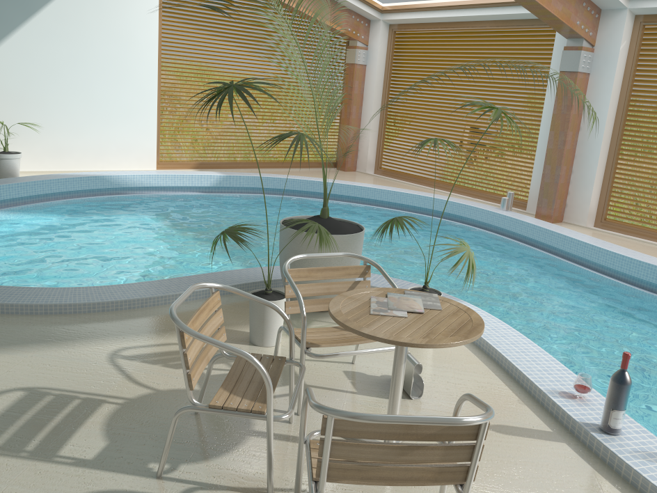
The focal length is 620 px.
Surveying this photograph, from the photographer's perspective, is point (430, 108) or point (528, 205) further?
point (430, 108)

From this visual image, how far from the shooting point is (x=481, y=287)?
6.62 m

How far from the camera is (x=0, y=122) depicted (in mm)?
8743

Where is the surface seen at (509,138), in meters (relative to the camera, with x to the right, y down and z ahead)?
(3.12, -1.85, 10.59)

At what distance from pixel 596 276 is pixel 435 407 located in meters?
4.84

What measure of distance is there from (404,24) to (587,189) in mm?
5144

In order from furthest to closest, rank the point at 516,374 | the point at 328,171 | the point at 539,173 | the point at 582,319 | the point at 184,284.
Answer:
1. the point at 328,171
2. the point at 539,173
3. the point at 582,319
4. the point at 184,284
5. the point at 516,374

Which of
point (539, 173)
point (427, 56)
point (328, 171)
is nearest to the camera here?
point (539, 173)

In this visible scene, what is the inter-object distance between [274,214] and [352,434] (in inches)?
298

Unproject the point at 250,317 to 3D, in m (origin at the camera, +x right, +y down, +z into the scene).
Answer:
(-0.51, 0.47, 4.03)

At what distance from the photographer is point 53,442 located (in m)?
2.82

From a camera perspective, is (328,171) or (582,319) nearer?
(582,319)

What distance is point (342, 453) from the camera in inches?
78.2

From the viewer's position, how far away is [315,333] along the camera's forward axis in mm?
3391

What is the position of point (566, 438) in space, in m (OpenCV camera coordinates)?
(1.25, 1.01, 3.23)

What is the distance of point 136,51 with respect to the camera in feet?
33.3

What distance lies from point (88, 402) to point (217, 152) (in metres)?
15.8

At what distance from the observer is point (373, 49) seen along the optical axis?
40.8 ft

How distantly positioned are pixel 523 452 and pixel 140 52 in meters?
9.23

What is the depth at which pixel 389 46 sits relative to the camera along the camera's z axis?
12.4m

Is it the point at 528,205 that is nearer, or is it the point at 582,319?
the point at 582,319

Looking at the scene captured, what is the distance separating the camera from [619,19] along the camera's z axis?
27.7 ft

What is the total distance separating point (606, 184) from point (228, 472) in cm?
799
